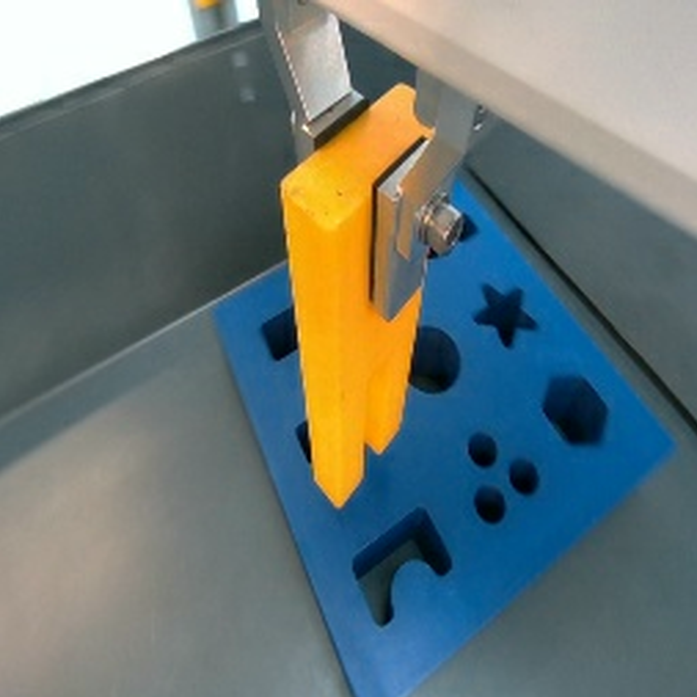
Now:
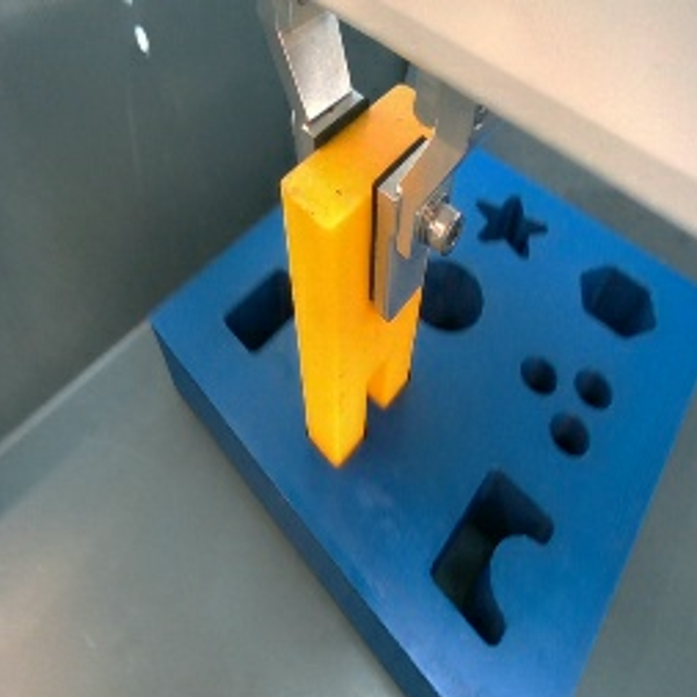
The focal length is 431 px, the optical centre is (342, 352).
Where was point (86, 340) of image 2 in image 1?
[173, 303]
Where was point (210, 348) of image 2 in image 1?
[247, 345]
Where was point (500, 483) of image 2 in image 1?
[426, 519]
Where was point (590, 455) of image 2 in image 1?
[500, 526]
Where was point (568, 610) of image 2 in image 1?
[440, 626]
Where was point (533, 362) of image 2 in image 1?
[481, 437]
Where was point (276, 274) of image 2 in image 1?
hidden
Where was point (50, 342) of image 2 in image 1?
[149, 300]
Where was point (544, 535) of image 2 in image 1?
[442, 570]
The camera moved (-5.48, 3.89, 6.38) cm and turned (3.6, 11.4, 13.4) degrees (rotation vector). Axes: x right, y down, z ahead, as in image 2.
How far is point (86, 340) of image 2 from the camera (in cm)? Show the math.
Match in image 1: (173, 303)
Lens distortion: small, but non-square pixels can throw off triangulation
Depth ≈ 27.1 cm
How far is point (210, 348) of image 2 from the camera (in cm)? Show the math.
Match in image 1: (247, 345)
Lens distortion: small
Corrected for the turn = (247, 345) rotated by (-3.6, -11.4, -13.4) degrees = (156, 407)
Disparity in y = 407 - 348 = 59 px
Pixels from centre = 407 - 352 = 55 px
Depth = (focal length * move down - pixels from centre * move ahead) / disparity = (431 * 3.89 - 55 * 6.38) / 59 = (1676.59 - 350.9) / 59 = 1325.69 / 59 = 22.5 cm
